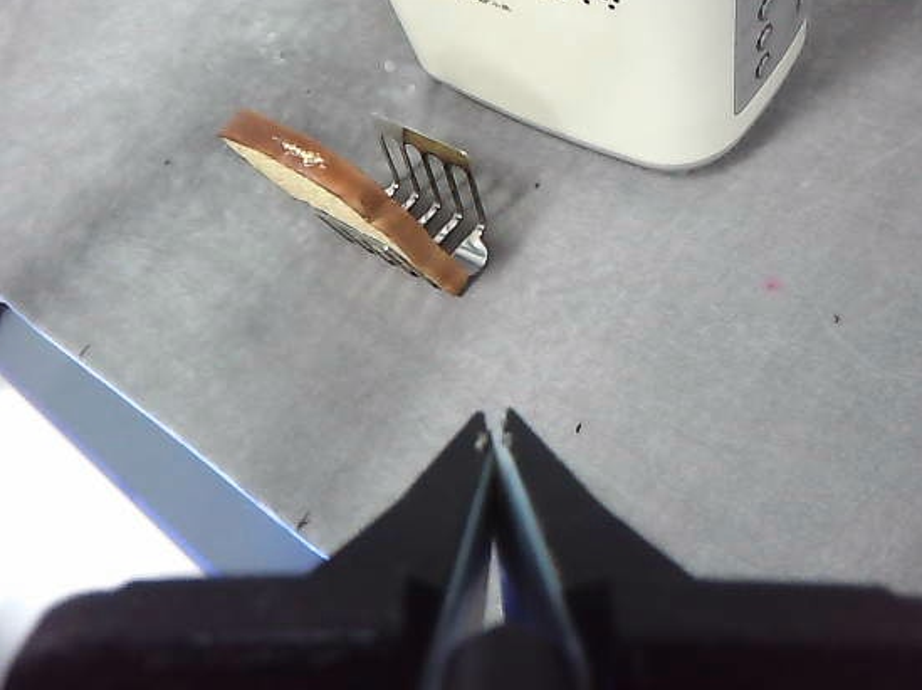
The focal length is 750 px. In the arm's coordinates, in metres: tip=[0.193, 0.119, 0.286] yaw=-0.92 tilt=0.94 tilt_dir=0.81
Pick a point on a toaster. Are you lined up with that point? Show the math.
Toaster: pixel (625, 17)
Where the gripper would land if it went straight down: (613, 656)
Offset right in the image ~ 0.033 m
Offset up in the image ~ 0.255 m
Image right, in the arm's axes = (cos(yaw), sin(yaw)) = (cos(-0.92), sin(-0.92)) = (0.606, -0.796)
Image up, in the arm's axes = (-sin(yaw), cos(yaw)) = (0.796, 0.606)
Move = offset right * image right + offset up * image up = 0.033 * (0.606, -0.796) + 0.255 * (0.796, 0.606) = (0.223, 0.128) m
New position = tip + move = (0.193, 0.119) + (0.223, 0.128) = (0.416, 0.247) m
Distance to move = sqrt(0.223**2 + 0.128**2) = 0.257 m
Lined up (within 0.02 m)? 0.257 >= 0.02, so no
